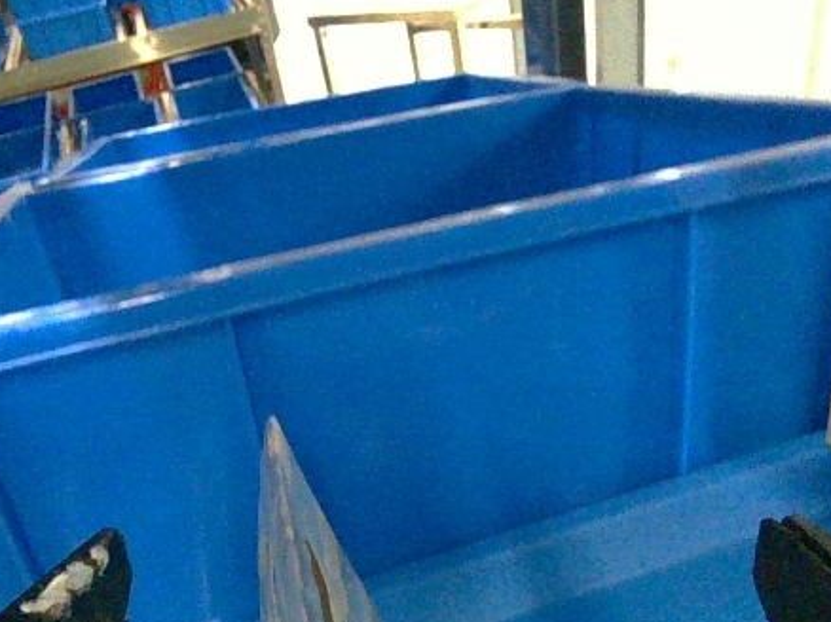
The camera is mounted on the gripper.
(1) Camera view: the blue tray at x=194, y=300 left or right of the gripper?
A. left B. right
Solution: A
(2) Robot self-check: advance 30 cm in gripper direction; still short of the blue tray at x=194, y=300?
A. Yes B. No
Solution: B
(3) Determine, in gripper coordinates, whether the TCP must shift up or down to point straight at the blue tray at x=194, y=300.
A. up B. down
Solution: B
